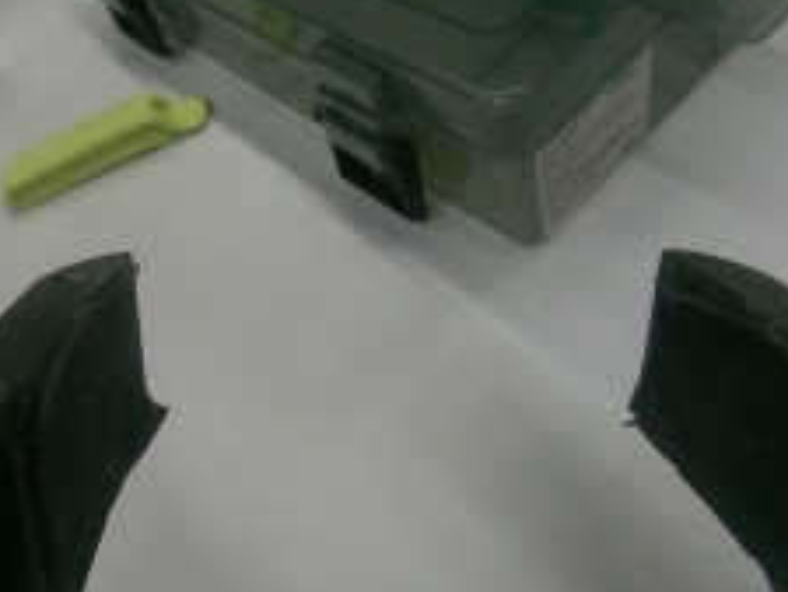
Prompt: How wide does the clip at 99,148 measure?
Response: about 16 millimetres

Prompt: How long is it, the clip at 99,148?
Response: about 63 millimetres

